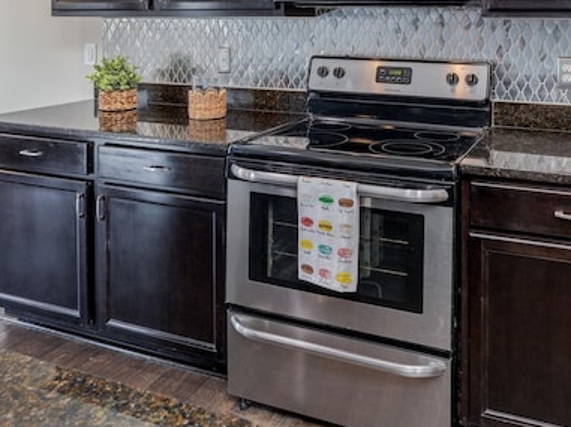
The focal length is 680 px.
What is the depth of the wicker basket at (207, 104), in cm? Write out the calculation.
Edges: (187, 105), (227, 105)
Actual size ≈ 16.5 cm
Size in pixels = 227 − 187 = 40 px
Distance = focal length × actual size / size in pixels = 680 × 16.5 / 40 = 280.5 cm
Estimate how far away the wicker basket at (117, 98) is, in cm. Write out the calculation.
Edges: (97, 101), (138, 99)
Actual size ≈ 17.5 cm
Size in pixels = √((138 − 97)² + (101 − 99)²) = 41 px
Distance = focal length × actual size / size in pixels = 680 × 17.5 / 41 = 290.2 cm
